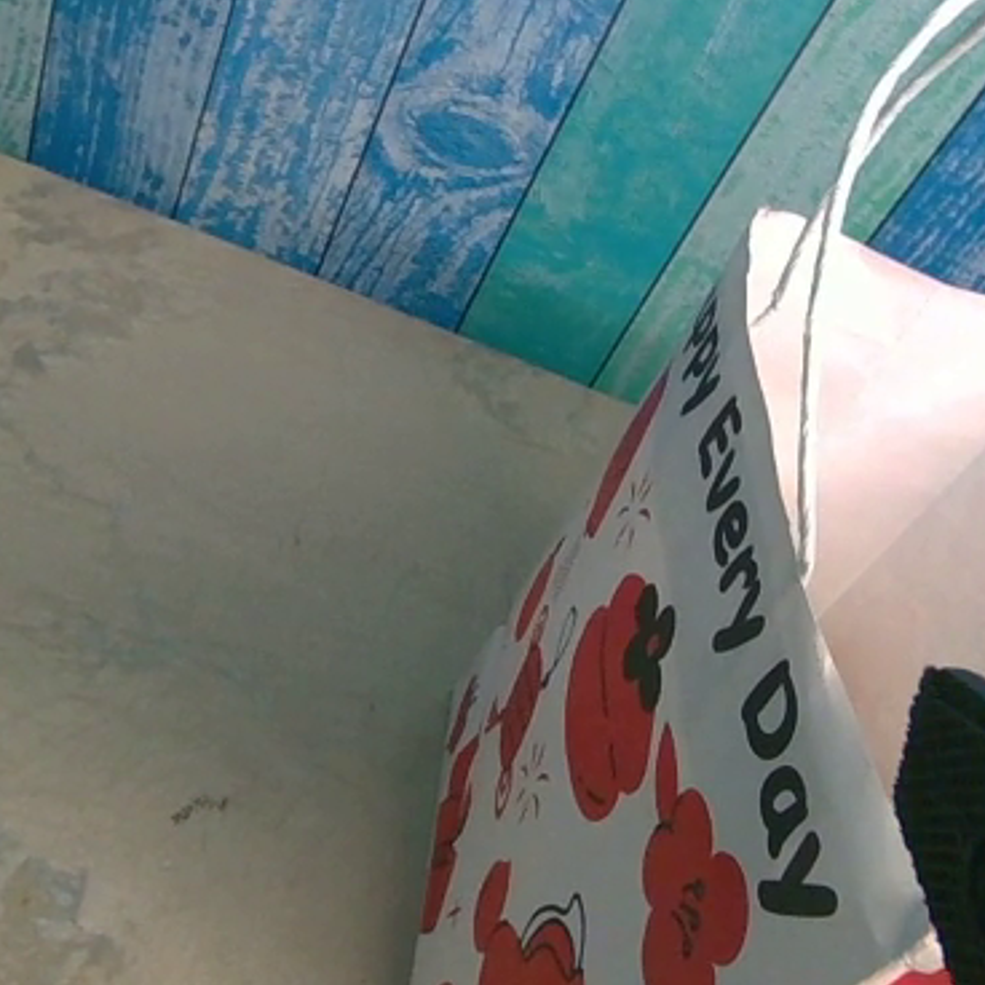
Input: Distance from the end of the fingers to the bag located at (667, 836), please. I need it in centimeters. Number only.
Output: 13.2
